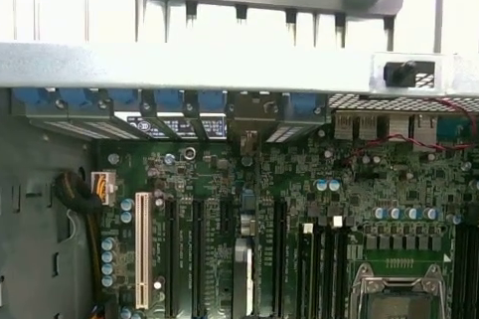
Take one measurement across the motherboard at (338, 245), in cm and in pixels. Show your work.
Real size ≈ 27.9 cm
Edge pixels: (102, 241), (466, 248)
Apparent size = √((466 − 102)² + (248 − 241)²) = 364 px
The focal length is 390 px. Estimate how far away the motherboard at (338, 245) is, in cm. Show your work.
Distance = focal length × real size ÷ apparent size = 390 × 27.9 ÷ 364 = 29.9 cm
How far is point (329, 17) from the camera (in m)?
0.312
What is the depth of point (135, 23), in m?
0.307
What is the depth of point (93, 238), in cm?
29.1
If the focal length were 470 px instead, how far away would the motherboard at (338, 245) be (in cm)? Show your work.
Distance = focal length × real size ÷ apparent size = 470 × 27.9 ÷ 364 = 36.0 cm
